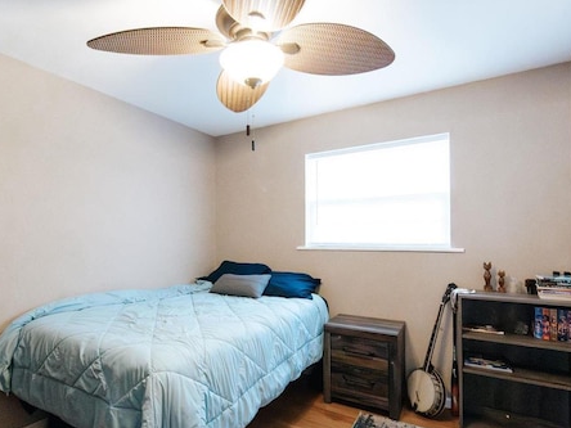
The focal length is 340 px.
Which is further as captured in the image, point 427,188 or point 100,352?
point 427,188

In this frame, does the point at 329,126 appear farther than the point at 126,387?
Yes

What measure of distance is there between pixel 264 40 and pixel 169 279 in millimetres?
2391

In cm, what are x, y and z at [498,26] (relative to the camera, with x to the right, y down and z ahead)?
(115, -101, 198)

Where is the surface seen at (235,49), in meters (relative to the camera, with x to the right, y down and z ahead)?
(-0.21, -0.66, 1.42)

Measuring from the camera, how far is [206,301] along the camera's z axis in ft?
8.43

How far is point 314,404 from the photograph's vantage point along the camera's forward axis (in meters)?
2.56

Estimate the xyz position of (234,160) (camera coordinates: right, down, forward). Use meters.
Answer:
(-0.56, -0.57, 3.71)

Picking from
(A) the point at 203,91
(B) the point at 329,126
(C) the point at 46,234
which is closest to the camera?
(C) the point at 46,234

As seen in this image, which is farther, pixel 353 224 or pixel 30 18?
pixel 353 224

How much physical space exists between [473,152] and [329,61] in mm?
1546

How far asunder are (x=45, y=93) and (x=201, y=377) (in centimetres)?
216

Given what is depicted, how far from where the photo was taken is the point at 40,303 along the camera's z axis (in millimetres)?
2151

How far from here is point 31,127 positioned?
7.23ft

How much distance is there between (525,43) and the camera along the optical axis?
214 cm

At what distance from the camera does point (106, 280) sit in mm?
2569

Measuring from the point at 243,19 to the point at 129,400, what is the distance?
156cm

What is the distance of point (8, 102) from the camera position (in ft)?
6.87

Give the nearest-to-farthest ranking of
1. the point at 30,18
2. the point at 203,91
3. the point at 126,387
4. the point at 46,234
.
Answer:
the point at 126,387, the point at 30,18, the point at 46,234, the point at 203,91

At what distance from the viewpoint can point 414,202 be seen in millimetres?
2871

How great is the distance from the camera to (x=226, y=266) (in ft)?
11.2

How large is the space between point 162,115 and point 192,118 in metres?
0.27

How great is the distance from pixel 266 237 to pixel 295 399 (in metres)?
1.49
